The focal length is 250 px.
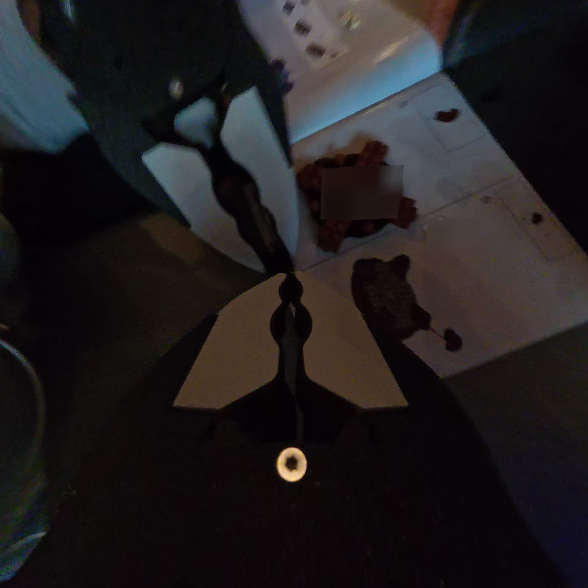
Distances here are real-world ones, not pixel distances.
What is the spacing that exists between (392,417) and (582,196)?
0.645ft

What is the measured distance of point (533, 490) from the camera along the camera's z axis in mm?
127

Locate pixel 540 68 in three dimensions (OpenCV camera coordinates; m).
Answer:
(0.171, -0.157, 0.171)

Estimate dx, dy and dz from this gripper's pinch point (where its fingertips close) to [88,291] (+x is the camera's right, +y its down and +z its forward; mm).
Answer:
(-165, 8, 57)

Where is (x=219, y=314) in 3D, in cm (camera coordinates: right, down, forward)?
(-2.9, 0.8, 9.5)

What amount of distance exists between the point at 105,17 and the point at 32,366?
0.742 ft

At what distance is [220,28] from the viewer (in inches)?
4.24

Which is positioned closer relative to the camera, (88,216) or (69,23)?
(69,23)

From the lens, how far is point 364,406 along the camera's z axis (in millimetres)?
64

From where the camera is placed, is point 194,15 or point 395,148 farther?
point 395,148

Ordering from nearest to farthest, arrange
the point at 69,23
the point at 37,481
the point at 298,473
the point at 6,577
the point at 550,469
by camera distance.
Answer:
1. the point at 298,473
2. the point at 69,23
3. the point at 550,469
4. the point at 37,481
5. the point at 6,577

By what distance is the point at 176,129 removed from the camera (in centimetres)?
13.8

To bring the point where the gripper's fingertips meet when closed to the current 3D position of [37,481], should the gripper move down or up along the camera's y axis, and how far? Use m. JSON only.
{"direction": "down", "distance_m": 0.141}

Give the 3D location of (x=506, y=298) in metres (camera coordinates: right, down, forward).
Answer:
(0.128, 0.002, 0.148)

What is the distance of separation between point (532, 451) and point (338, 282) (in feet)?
0.45

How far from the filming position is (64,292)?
204 millimetres

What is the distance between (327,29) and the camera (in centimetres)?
21.7

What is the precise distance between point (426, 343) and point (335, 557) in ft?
0.44

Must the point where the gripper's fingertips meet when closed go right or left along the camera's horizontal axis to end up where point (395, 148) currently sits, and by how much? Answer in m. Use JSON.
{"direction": "right", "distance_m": 0.076}

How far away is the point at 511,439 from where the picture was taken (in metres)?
0.13

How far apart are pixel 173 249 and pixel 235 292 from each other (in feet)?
0.22

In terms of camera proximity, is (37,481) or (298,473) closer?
(298,473)

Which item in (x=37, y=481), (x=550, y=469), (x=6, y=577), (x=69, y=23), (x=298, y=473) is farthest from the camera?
(x=6, y=577)

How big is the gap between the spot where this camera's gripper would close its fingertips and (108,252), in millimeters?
168

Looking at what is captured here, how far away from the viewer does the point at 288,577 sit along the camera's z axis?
0.121 ft

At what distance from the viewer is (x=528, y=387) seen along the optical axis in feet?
0.45

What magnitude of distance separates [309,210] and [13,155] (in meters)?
0.28
